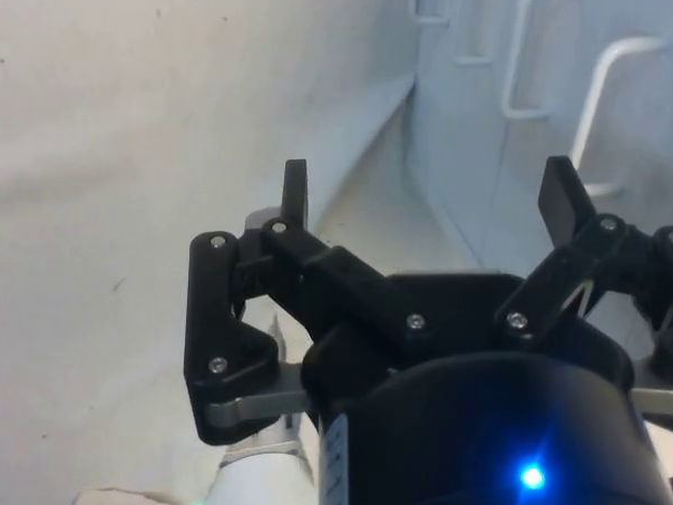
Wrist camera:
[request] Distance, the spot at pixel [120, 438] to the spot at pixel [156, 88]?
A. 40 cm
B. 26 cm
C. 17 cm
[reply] A. 40 cm
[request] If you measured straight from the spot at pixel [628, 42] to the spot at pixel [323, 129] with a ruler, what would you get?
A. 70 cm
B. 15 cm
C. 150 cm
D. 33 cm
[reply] D. 33 cm
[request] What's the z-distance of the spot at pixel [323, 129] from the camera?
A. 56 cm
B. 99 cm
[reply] A. 56 cm
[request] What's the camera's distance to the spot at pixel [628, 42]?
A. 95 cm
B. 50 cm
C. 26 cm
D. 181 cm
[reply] C. 26 cm
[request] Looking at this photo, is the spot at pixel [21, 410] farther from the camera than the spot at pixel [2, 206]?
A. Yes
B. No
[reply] A. Yes
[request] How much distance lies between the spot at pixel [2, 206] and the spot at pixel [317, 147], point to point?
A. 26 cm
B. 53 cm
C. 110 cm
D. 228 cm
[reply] A. 26 cm
